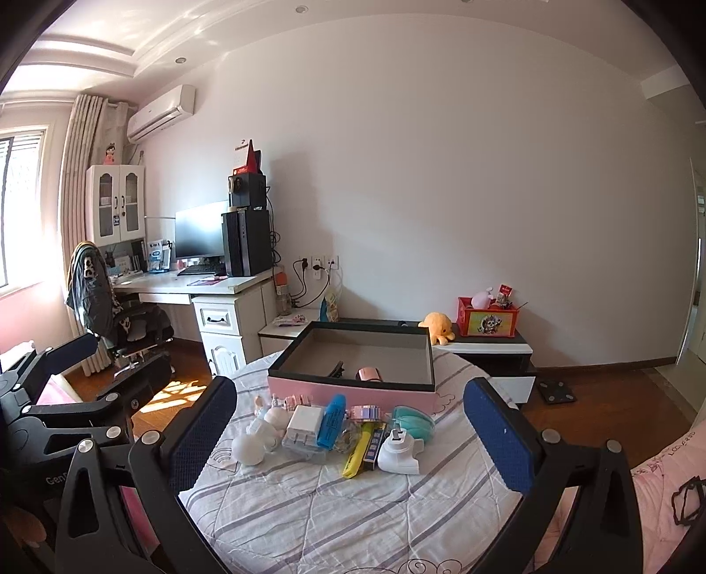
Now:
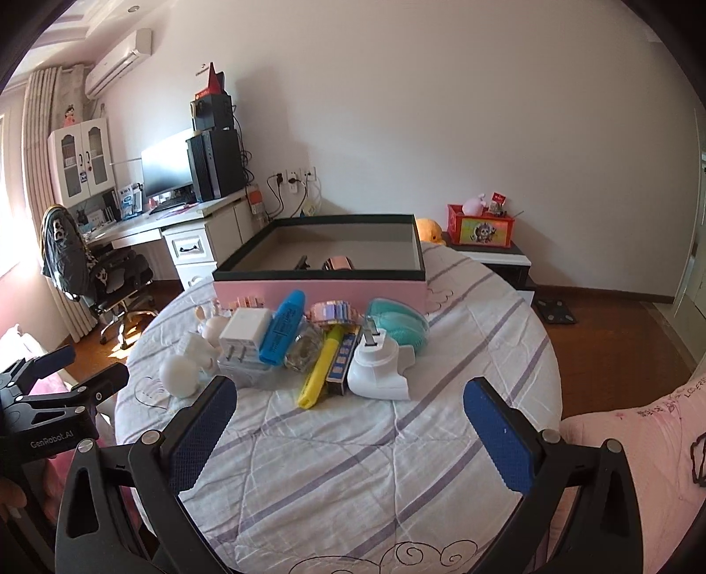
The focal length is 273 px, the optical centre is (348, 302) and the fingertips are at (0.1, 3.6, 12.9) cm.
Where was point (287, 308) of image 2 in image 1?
[334, 408]
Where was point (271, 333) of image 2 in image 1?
[324, 426]
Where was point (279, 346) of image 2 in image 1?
[331, 436]
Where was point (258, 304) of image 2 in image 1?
[309, 401]
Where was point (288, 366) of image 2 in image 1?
[334, 449]
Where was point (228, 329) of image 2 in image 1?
[293, 421]
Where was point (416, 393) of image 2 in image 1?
[423, 470]
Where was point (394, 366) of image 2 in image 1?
[410, 453]
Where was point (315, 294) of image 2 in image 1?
[353, 398]
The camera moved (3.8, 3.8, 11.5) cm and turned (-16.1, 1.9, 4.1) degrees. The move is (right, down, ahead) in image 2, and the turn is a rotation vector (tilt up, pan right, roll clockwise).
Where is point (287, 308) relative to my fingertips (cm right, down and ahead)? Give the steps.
Match in image 1: (334, 408)
Lens distortion: small
Without the rotation = (334, 408) rotated by (16.1, -1.9, -4.1) degrees = (331, 328)
Parallax in x = 331 - 287 = 44 px
Pixels from centre = 331 - 348 = -17 px
Depth = (focal length * move right - pixels from centre * move ahead) / parallax = (273 * 3.8 - (-17) * 11.5) / 44 = (1037.4 - (-195.5)) / 44 = 1232.9 / 44 = 28.0 cm
Right of the camera = (x - centre x) * depth / focal length = (287 - 348) * 28.0 / 273 = -6.3 cm
Down from the camera = (y - centre y) * depth / focal length = (308 - 302) * 28.0 / 273 = 0.6 cm
Offset = (right, down, depth) - fingertips = (-6.3, 0.6, 28.0) - (0.1, 3.6, 12.9) = (-6.4, -3.0, 15.1) cm
Between the fingers? no
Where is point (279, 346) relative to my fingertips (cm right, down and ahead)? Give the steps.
Match in image 1: (331, 436)
Lens distortion: small
Without the rotation = (331, 436) rotated by (16.1, -1.9, -4.1) degrees = (330, 352)
Parallax in x = 330 - 279 = 51 px
Pixels from centre = 330 - 348 = -18 px
Depth = (focal length * move right - pixels from centre * move ahead) / parallax = (273 * 3.8 - (-18) * 11.5) / 51 = (1037.4 - (-207)) / 51 = 1244.4 / 51 = 24.4 cm
Right of the camera: about -6.3 cm
Down from the camera: about 4.1 cm
Offset = (right, down, depth) - fingertips = (-6.3, 4.1, 24.4) - (0.1, 3.6, 12.9) = (-6.4, 0.5, 11.5) cm
Between the fingers? no
